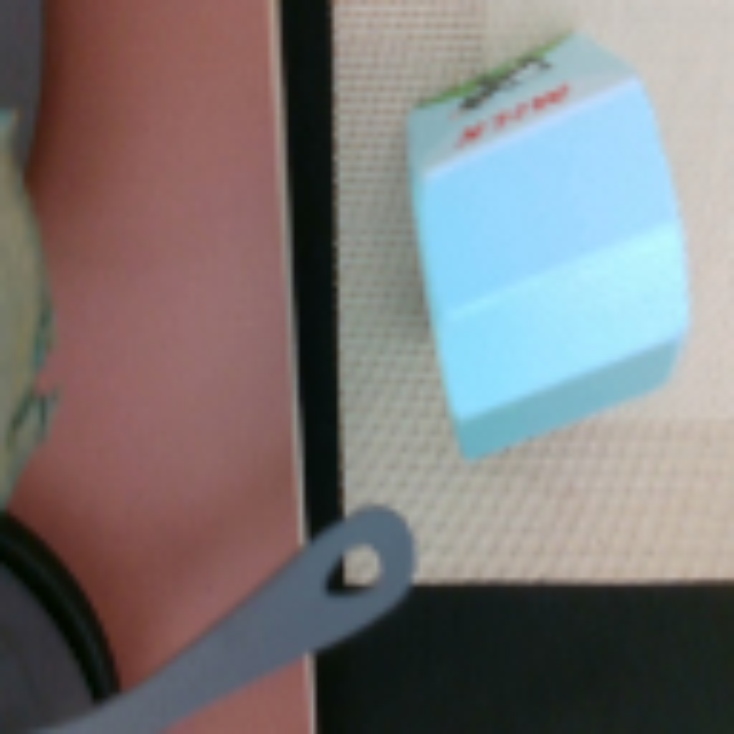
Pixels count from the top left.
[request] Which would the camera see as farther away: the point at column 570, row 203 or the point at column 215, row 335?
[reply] point at column 215, row 335
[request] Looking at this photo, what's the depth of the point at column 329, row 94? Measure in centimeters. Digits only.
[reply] 20.8
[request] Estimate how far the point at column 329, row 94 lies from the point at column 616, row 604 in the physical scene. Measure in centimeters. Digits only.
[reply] 16.8
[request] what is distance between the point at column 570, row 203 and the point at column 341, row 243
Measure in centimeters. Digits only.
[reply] 8.9
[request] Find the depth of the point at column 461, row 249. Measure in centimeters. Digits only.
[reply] 15.1
